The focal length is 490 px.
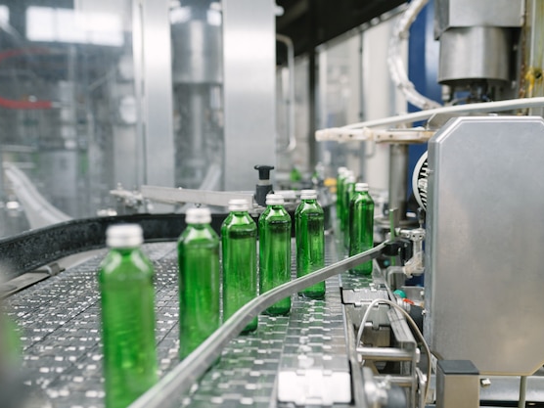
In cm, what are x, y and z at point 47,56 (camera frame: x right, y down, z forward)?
(-160, -105, 353)

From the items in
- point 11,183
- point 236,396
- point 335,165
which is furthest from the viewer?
point 335,165

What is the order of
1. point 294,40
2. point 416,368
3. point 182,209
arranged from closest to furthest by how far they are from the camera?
point 416,368 → point 182,209 → point 294,40

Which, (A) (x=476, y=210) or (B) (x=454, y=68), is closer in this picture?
(A) (x=476, y=210)

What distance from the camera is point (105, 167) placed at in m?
3.35

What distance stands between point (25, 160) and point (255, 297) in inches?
127

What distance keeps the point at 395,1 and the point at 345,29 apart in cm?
103

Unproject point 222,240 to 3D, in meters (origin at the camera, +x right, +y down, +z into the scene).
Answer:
(-0.10, 0.07, 1.00)

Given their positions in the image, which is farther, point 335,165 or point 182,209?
point 335,165

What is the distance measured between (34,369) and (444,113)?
3.80 ft

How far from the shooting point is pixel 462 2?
1.53 meters

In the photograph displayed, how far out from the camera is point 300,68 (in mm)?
6341

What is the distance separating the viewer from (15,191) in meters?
3.29

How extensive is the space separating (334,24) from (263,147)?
8.27 ft

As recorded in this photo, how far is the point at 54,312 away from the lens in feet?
3.72

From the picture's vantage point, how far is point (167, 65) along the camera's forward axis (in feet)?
9.42

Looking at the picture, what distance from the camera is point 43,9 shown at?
3.36 metres

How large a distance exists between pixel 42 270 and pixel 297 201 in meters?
0.82

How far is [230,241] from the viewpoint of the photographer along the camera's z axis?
0.98 m

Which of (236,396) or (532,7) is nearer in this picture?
(236,396)

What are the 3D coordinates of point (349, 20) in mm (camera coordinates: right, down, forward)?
(712, -1683, 4481)

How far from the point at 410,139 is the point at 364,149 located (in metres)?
3.15

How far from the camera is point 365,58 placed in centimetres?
453
